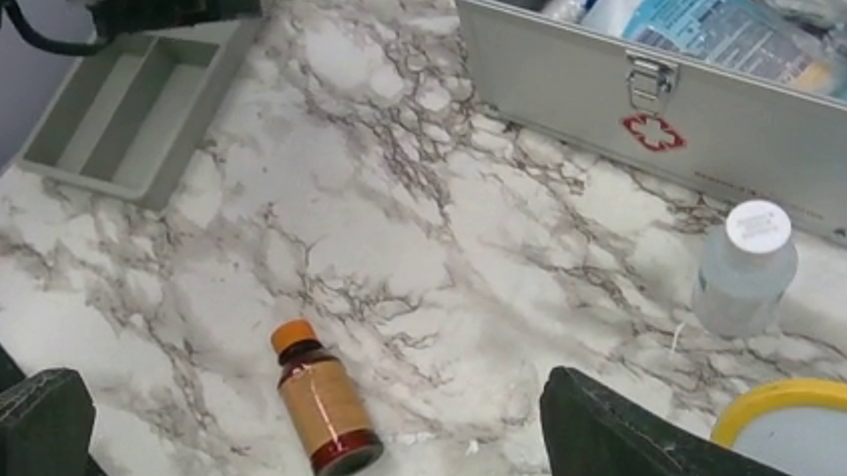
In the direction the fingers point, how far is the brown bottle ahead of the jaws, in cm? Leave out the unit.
15.5
